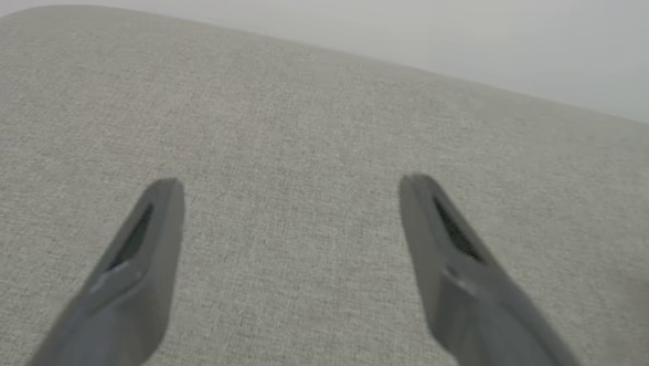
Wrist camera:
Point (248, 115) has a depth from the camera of 0.350 metres.
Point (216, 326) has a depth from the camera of 0.229 metres.
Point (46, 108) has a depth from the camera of 0.324 metres.
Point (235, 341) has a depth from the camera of 0.226 metres.
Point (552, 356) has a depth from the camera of 0.068 metres.
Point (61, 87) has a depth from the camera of 0.346 metres.
